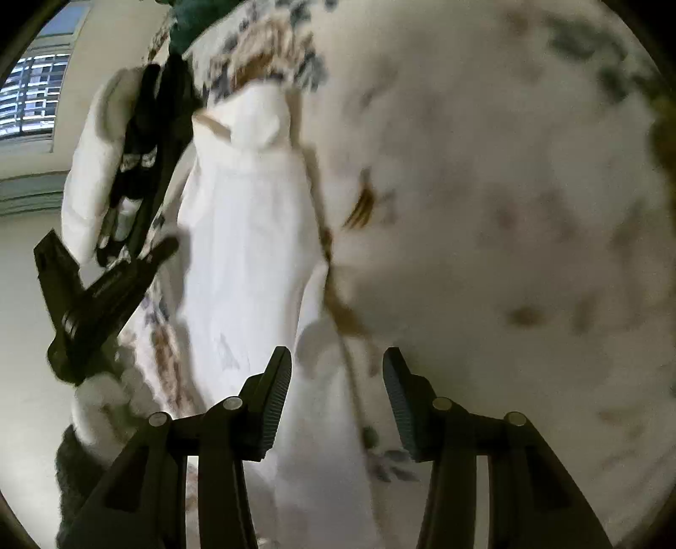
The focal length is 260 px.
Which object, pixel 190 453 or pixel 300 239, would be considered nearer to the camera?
pixel 190 453

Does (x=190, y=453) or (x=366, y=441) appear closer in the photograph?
(x=190, y=453)

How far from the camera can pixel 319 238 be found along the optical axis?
12.1cm

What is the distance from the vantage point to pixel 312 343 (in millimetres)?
121

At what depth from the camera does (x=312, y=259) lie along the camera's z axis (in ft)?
0.402

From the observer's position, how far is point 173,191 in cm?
19.9

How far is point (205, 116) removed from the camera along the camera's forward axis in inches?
5.67

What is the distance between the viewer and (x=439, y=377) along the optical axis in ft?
0.310

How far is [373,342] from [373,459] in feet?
0.222

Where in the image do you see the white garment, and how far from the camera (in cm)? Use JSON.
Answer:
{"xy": [253, 236], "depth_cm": 14.0}

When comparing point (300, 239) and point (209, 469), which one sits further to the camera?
point (300, 239)

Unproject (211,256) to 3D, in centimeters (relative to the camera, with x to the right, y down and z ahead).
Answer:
(-9.6, -1.6, 17.0)

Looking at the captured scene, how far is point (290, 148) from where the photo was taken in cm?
11.7

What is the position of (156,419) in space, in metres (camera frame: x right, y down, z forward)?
(-0.057, 0.043, 0.055)

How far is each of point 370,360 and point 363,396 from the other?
0.066 feet

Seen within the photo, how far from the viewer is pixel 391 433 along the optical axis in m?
0.108

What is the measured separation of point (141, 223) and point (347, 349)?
0.888ft

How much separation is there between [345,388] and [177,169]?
0.776 ft
